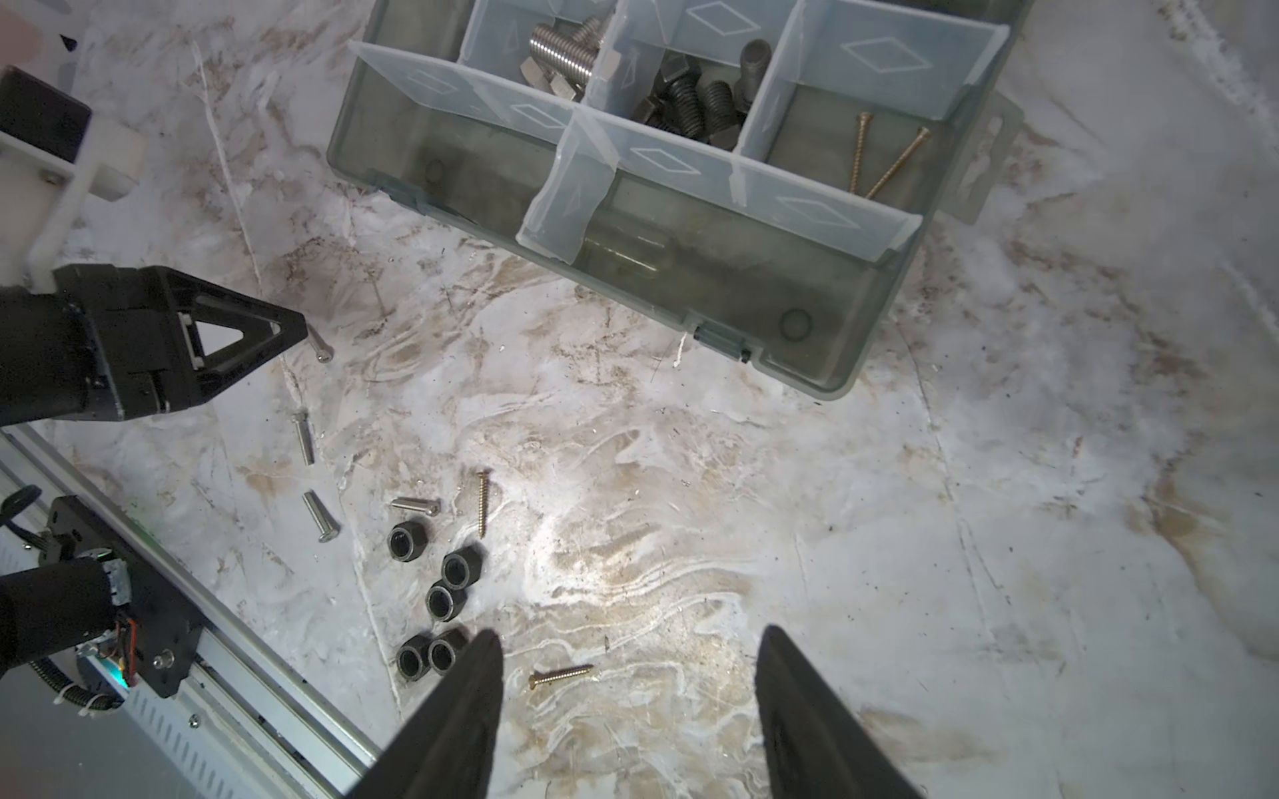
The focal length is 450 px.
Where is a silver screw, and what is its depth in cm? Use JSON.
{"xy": [300, 417], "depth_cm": 31.7}
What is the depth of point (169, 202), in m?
0.368
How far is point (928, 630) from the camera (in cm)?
20.7
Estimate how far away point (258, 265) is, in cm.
33.7
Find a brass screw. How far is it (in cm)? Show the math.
Location: (579, 670)
Edges: (528, 682), (589, 664)
Apparent size = √((589 - 528)² + (682 - 664)²) = 64 px
Physical size ≈ 3.9 cm
Distance from the camera = focal length × physical size / apparent size = 450 × 3.9 / 64 = 27.4 cm
